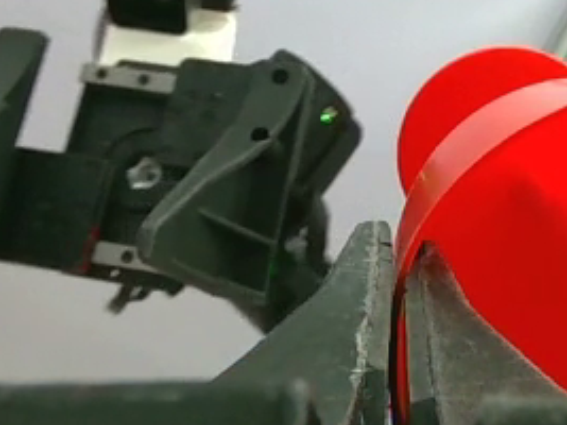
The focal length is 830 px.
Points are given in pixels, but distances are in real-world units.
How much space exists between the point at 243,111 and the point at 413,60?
1.913 ft

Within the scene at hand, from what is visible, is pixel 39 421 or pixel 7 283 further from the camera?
pixel 7 283

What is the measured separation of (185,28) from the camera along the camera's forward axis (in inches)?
15.48

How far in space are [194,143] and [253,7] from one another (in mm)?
468

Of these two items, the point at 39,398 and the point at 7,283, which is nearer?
the point at 39,398

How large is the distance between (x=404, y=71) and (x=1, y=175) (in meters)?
0.596

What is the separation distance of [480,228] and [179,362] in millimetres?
776

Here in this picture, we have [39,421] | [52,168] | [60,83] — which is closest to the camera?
[39,421]

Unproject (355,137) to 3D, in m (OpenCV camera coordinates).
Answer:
(0.043, -0.044, 0.484)

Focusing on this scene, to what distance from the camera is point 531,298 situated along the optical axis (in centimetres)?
15.5

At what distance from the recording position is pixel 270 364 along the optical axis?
8.8 centimetres

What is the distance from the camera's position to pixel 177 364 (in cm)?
90.1

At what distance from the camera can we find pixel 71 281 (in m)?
0.824

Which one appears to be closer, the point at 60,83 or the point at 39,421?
the point at 39,421

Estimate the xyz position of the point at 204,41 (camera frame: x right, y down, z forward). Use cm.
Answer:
(-3.6, -8.1, 39.6)

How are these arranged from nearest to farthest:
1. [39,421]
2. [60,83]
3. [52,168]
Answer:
[39,421] → [52,168] → [60,83]

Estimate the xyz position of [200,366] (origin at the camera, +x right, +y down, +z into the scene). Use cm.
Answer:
(-8.4, 16.1, 91.2)

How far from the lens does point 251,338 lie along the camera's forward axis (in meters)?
0.925

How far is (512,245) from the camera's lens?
153 millimetres

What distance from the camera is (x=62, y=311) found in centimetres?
83.1

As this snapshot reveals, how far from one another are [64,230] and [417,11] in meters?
0.598

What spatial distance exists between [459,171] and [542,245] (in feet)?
0.117

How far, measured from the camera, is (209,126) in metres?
0.364
